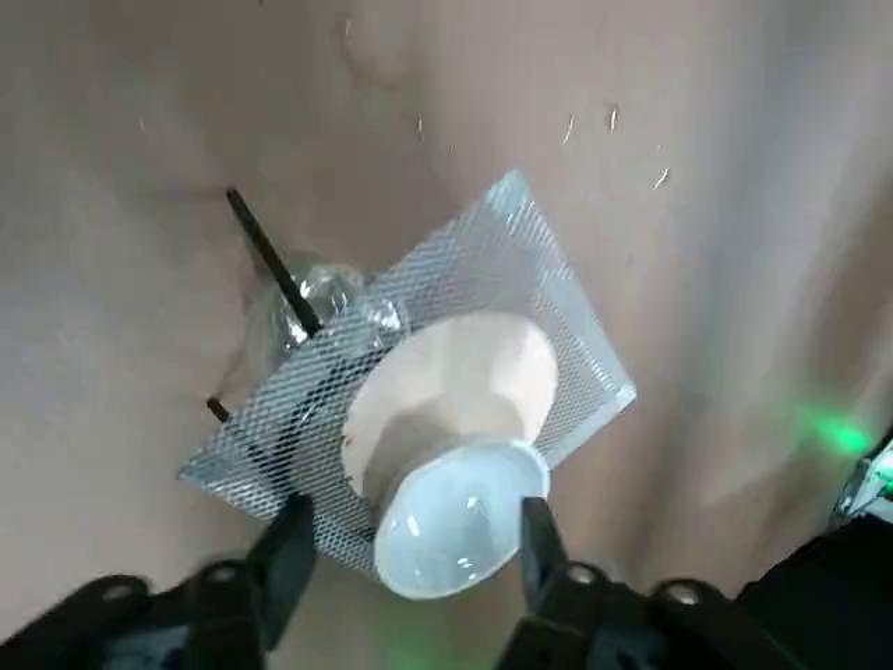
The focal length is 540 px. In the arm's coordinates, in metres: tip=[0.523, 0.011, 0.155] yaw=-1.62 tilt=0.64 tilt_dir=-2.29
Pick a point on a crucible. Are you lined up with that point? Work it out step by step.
Crucible: at (455, 480)
Going straight down, the gripper lands at: (408, 500)
Gap right in the picture ~ 0.015 m
Gap up in the picture ~ 0.002 m
Picture right, in the arm's axes = (cos(yaw), sin(yaw)) = (cos(-1.62), sin(-1.62)) = (-0.049, -0.999)
Picture up, in the arm's axes = (-sin(yaw), cos(yaw)) = (0.999, -0.049)
Move = gap right * picture right + gap up * picture up = 0.015 * (-0.049, -0.999) + 0.002 * (0.999, -0.049) = (0.001, -0.015) m
New position = tip + move = (0.523, 0.011) + (0.001, -0.015) = (0.524, -0.004) m
Distance to move = sqrt(0.001**2 + (-0.015)**2) = 0.015 m
Lined up (within 0.02 m)? 0.015 < 0.02, so yes
